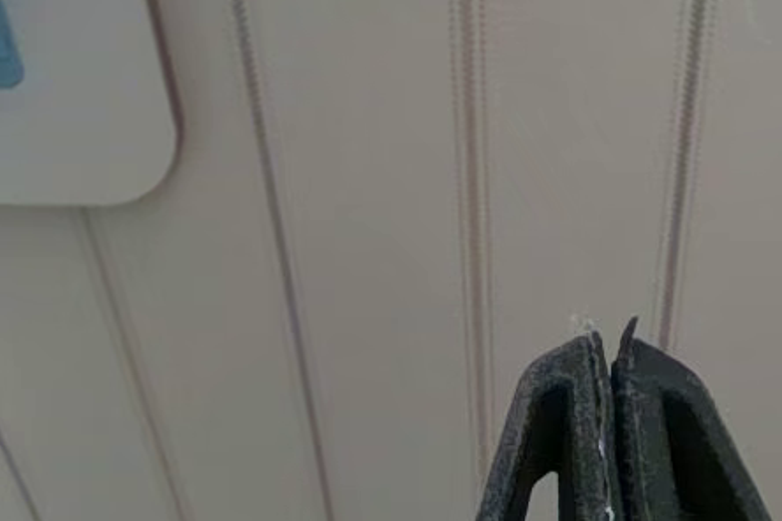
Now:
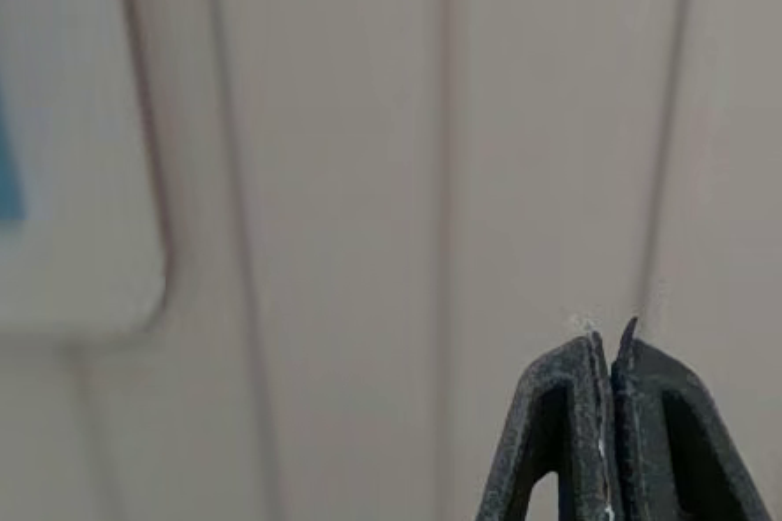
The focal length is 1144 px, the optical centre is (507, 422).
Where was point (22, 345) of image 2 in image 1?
[34, 220]
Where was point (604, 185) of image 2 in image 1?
[643, 9]
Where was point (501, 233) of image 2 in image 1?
[532, 70]
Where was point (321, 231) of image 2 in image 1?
[339, 77]
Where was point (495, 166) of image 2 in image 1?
out of view
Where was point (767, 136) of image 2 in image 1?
out of view
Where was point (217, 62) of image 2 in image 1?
out of view
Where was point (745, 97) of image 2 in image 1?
out of view
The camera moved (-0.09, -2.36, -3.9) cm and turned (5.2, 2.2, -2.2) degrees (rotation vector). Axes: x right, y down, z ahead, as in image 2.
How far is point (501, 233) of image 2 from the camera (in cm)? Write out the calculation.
Match in image 1: (532, 70)
Lens distortion: small
Without the rotation = (532, 70) rotated by (-5.2, -2.2, 2.2) degrees = (499, 181)
Parallax in y = 181 - 233 = -52 px
Pixels from centre = 181 - 422 = -241 px
Depth = (focal length * move down - pixels from centre * move ahead) / parallax = (1144 * (-2.36) - (-241) * (-3.9)) / (-52) = (-2699.84 - 939.9) / (-52) = -3639.74 / (-52) = 70.0 cm
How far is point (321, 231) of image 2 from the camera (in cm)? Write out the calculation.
Match in image 1: (339, 77)
Lens distortion: small
Without the rotation = (339, 77) rotated by (-5.2, -2.2, 2.2) degrees = (309, 179)
Parallax in y = 179 - 231 = -52 px
Pixels from centre = 179 - 422 = -243 px
Depth = (focal length * move down - pixels from centre * move ahead) / parallax = (1144 * (-2.36) - (-243) * (-3.9)) / (-52) = (-2699.84 - 947.7) / (-52) = -3647.54 / (-52) = 70.1 cm
